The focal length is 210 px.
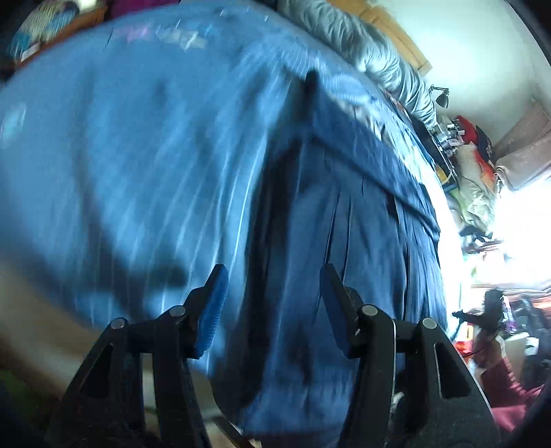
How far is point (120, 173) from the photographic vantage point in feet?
0.356

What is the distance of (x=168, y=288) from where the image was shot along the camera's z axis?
0.345 feet

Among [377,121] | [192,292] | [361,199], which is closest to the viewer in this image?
[192,292]

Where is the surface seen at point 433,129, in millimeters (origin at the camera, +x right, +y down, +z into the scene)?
(1394, -826, 1285)

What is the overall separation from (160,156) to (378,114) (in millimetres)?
711

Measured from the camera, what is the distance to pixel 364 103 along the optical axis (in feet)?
1.733

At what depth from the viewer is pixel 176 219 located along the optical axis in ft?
0.399

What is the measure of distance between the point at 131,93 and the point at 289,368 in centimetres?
25.2

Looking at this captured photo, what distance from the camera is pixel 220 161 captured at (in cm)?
15.5

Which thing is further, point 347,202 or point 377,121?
point 377,121

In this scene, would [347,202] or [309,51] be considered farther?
[309,51]

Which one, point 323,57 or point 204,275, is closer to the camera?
point 204,275

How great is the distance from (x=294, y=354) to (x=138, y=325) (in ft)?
0.344

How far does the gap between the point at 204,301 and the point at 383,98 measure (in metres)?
1.261

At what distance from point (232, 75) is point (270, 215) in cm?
18.6

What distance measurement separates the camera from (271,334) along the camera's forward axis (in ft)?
0.402

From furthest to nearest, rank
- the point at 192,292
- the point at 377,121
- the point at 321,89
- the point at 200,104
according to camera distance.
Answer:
the point at 377,121 → the point at 321,89 → the point at 200,104 → the point at 192,292

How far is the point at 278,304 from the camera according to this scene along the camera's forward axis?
133mm

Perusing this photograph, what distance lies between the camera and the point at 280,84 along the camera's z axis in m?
0.263

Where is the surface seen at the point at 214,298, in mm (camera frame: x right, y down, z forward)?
(-25, 32, 88)

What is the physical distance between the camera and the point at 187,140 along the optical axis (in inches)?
5.70

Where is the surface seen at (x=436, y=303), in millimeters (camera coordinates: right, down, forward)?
(290, 137, 270)

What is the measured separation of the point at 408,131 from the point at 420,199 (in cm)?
68.9
